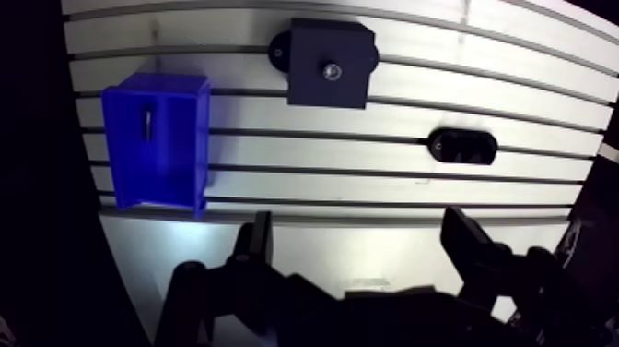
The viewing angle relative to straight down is 31°.
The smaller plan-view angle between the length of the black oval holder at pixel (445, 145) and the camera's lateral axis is 4°.
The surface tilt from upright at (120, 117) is 5°.
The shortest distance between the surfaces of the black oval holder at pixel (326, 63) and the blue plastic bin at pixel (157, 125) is 6.7 centimeters.
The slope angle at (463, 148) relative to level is 68°.
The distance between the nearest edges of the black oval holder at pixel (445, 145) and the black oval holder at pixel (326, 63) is 12.9 centimeters.
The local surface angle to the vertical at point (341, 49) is 89°.
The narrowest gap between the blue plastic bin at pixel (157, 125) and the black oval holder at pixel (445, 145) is 26.3 centimeters.
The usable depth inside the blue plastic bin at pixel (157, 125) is 7.2 centimeters.
